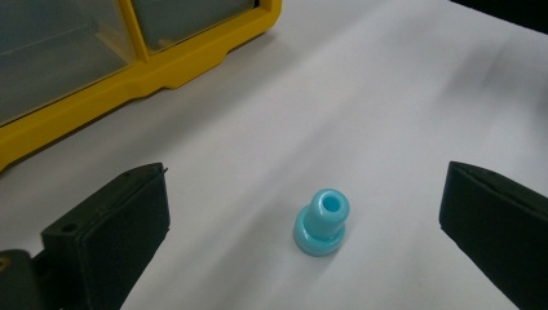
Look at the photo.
Please compute the straight-line distance between the surface at x=255, y=62 and the surface at x=464, y=190. I need it in centimetres. A rough figure will do.
About 20 centimeters apart.
From the camera, how far is the surface at x=464, y=190? I need it in centimetres. A rough figure will do.
The depth is 8 centimeters.
Taking 43 centimeters as the threshold, is the surface at x=352, y=156 beyond it from the camera? (yes/no)
No
From the camera, how far is the surface at x=194, y=207? I need it in centimetres. A rough figure will do.
Roughly 16 centimeters from the viewpoint.
